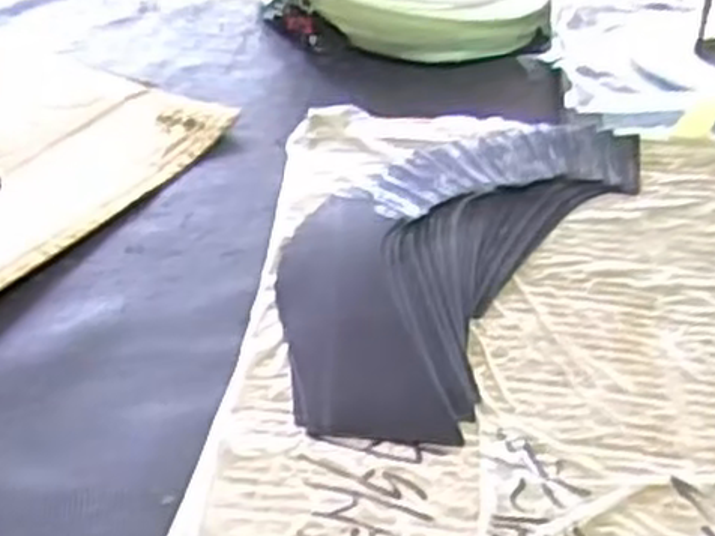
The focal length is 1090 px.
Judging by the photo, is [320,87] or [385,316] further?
[320,87]

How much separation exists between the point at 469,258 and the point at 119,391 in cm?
16.5

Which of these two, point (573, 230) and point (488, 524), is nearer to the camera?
point (488, 524)

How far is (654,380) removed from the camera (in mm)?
447

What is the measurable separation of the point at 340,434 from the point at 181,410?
0.208 ft

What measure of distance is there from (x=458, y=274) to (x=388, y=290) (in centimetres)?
3.5

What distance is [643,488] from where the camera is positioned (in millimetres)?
395

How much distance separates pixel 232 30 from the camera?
72.4cm

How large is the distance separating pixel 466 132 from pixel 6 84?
0.917ft

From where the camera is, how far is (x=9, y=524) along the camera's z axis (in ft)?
1.208

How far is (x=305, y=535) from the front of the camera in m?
0.369

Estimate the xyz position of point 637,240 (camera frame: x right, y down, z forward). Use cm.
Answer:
(13.2, -1.3, 51.7)

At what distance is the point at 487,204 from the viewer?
519mm

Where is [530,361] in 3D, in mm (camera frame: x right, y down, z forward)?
(71, 38, 449)

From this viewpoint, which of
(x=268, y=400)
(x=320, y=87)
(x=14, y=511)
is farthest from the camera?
(x=320, y=87)

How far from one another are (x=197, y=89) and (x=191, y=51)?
0.057m

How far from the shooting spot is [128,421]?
1.357 ft

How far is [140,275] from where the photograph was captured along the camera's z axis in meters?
0.496

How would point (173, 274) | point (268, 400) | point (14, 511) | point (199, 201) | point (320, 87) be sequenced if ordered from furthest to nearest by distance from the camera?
point (320, 87) → point (199, 201) → point (173, 274) → point (268, 400) → point (14, 511)

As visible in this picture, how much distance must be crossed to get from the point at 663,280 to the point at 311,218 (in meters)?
0.163

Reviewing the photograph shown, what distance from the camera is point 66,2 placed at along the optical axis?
760 millimetres

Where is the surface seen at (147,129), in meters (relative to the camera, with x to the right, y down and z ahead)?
(-0.117, -0.077, 0.603)

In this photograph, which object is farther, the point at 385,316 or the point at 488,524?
the point at 385,316
